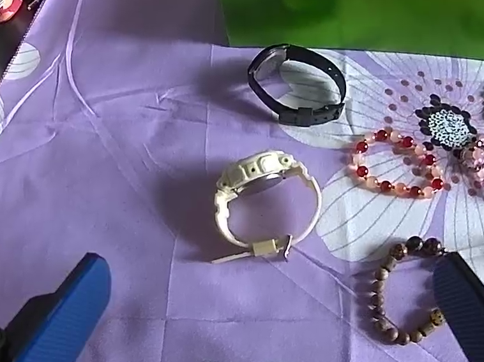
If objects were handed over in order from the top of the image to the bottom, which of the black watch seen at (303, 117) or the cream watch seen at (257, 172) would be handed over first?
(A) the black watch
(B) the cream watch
A
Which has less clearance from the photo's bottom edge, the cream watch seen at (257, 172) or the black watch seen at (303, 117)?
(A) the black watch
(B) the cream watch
B
